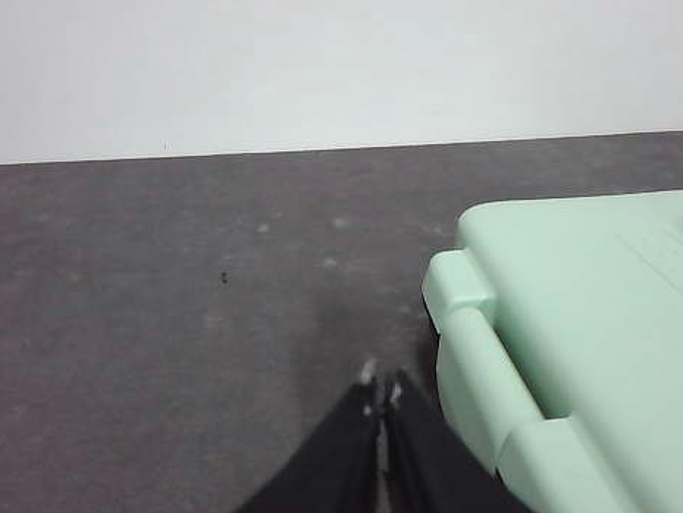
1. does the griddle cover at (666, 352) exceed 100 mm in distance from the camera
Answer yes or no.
yes
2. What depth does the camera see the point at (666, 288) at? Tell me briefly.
The estimated depth of the point at (666, 288) from the camera is 273 mm.
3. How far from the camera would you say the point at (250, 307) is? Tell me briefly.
Measured from the camera, the point at (250, 307) is 437 mm away.
